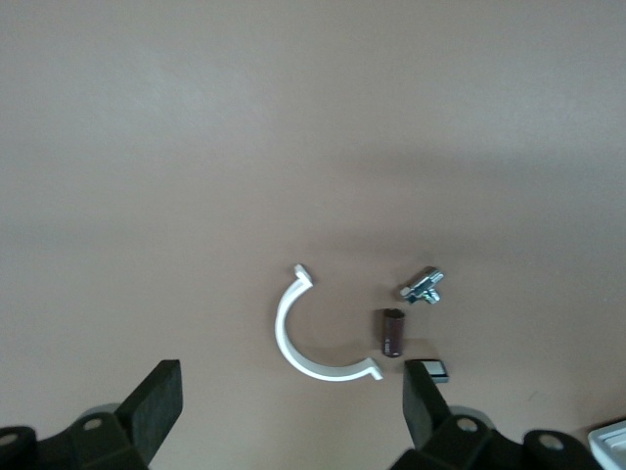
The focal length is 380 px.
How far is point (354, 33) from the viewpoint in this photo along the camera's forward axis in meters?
0.430

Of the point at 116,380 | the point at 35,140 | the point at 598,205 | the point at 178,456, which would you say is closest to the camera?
the point at 35,140

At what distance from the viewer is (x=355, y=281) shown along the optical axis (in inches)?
20.24

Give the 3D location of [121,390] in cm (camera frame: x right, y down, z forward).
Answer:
(-28.9, 22.5, 55.9)

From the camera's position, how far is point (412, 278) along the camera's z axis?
0.514 metres

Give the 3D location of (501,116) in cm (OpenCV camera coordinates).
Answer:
(22.5, -14.9, 45.6)

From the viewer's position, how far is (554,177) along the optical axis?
47.8 centimetres

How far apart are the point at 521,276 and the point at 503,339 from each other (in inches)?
3.82

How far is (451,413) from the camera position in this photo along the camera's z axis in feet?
0.383

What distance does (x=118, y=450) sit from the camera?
0.093m

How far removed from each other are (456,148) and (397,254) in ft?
0.498

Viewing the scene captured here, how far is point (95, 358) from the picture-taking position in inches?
21.43

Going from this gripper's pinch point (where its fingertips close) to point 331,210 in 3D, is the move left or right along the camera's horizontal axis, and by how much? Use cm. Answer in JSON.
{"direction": "right", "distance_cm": 3.0}

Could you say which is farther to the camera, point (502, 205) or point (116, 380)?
point (116, 380)

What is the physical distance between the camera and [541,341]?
21.38 inches

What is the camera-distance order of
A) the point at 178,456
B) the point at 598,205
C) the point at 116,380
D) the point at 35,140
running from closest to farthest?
the point at 35,140 → the point at 598,205 → the point at 116,380 → the point at 178,456

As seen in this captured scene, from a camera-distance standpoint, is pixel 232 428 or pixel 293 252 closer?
pixel 293 252

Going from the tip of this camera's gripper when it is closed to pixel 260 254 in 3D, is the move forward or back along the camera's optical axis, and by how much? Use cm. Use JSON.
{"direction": "forward", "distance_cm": 33.8}

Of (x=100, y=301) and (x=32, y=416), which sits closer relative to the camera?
(x=100, y=301)

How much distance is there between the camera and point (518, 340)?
0.542 meters

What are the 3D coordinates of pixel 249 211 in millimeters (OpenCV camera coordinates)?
(-85, -36, 486)

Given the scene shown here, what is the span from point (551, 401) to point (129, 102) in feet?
2.368

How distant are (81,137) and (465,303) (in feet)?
1.774

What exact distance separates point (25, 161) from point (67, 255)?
0.126m

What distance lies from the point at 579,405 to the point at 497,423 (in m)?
0.126

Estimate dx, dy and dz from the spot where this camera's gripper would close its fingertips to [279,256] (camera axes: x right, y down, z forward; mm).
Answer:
(-38, -40, 339)

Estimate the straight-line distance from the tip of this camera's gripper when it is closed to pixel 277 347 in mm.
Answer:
391
